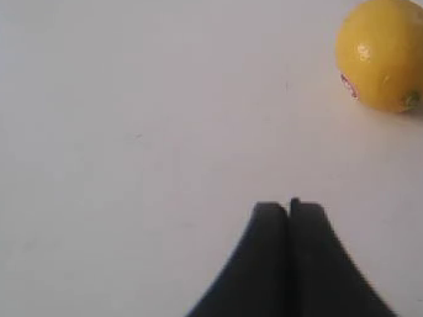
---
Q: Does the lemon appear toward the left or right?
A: Right.
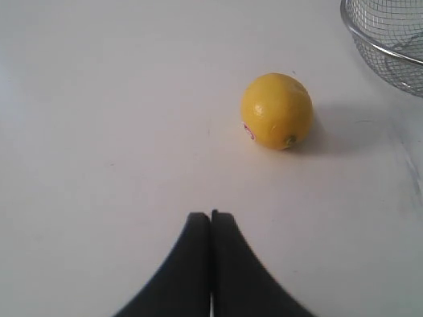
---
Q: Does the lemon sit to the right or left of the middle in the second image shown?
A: Right.
